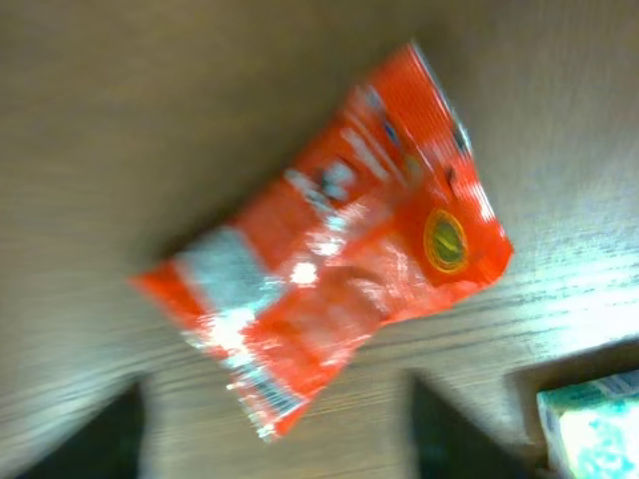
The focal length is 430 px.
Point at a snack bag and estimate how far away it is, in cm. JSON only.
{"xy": [366, 241], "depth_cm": 18.6}
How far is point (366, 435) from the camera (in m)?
0.25
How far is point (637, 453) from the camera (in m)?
0.22
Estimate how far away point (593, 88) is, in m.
0.20
